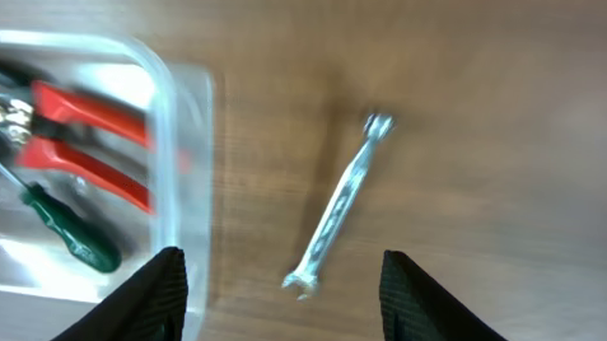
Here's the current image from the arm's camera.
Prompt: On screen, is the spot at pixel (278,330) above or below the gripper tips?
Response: below

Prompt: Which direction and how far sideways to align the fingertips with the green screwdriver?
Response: 12.0cm left

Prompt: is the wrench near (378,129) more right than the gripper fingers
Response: yes

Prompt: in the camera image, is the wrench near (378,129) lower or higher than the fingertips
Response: higher

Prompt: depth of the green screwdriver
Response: around 25.4cm

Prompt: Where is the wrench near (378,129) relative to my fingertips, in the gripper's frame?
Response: 5.4cm right; 3.3cm down; 14.0cm forward

